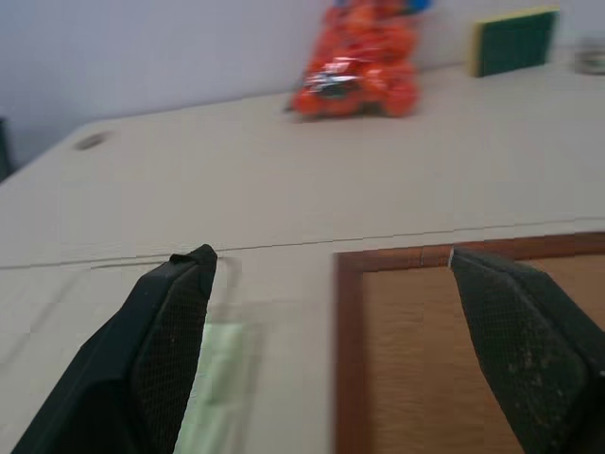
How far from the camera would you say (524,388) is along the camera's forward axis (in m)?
0.070

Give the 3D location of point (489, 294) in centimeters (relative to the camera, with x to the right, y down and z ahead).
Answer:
(4.2, 1.5, 8.3)

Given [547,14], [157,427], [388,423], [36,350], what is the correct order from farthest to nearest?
[547,14] → [36,350] → [388,423] → [157,427]

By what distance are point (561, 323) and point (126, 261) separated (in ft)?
1.034

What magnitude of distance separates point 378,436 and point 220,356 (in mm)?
94

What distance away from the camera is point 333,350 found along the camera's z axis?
0.201 meters

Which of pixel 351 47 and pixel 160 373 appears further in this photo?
pixel 351 47

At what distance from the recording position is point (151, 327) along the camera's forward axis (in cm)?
6.5

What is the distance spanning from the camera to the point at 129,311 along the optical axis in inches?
2.67

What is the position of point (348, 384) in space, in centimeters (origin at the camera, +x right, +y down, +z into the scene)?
(2.2, 7.4, 17.6)

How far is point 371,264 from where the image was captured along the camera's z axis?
0.784ft

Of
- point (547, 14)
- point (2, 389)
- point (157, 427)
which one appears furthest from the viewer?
point (547, 14)

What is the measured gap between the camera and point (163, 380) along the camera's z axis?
0.067 meters

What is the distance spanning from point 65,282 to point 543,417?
13.37 inches

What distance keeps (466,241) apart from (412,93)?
0.775 feet

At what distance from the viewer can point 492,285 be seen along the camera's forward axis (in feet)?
0.264

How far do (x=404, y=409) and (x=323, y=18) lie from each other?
20.70 inches

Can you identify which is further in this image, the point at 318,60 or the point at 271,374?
the point at 318,60

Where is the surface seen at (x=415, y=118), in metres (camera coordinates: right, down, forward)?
(0.135, -0.133, 0.444)

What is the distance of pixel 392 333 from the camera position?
195 mm

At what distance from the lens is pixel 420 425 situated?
6.02 inches

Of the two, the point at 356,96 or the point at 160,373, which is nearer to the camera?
the point at 160,373
